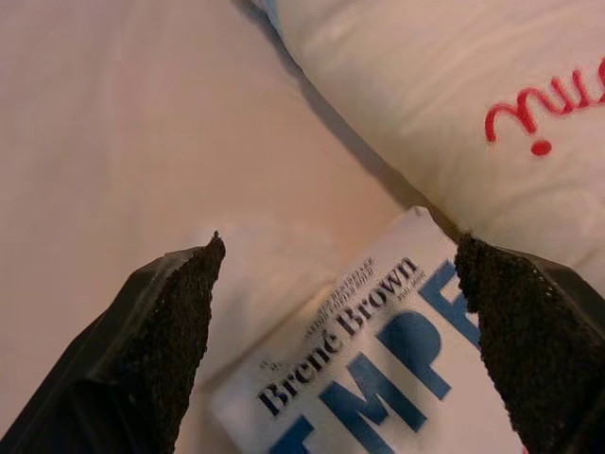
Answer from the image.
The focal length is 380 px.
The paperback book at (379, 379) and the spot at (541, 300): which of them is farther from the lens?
The paperback book at (379, 379)
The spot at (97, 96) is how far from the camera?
29.5 centimeters
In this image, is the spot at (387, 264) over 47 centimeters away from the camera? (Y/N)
N
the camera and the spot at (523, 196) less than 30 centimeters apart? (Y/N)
Y
